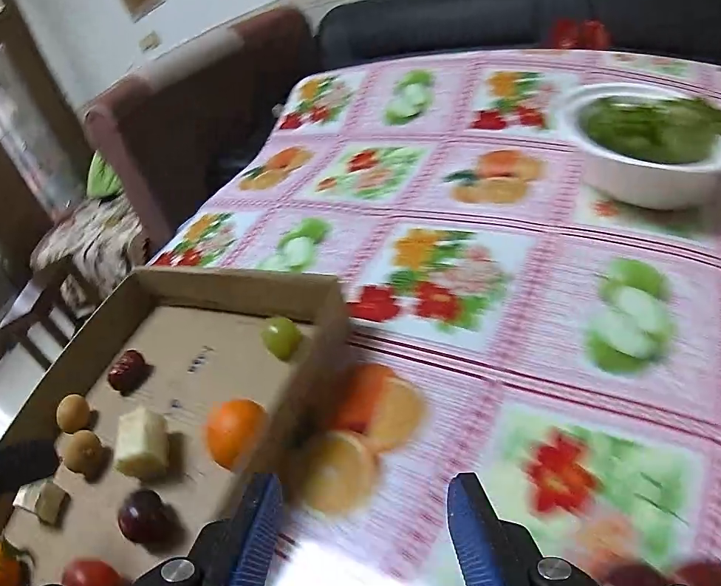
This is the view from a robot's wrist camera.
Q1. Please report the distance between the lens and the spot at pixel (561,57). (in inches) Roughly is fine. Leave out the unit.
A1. 16

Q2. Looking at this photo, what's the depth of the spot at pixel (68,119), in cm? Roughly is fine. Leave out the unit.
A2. 263

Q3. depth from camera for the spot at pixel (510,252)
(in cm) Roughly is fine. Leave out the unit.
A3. 28

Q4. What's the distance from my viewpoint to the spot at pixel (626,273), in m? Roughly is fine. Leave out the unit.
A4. 0.24

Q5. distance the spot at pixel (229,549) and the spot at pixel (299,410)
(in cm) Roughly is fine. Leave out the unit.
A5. 14

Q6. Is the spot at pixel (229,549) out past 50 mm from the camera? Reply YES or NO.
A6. YES

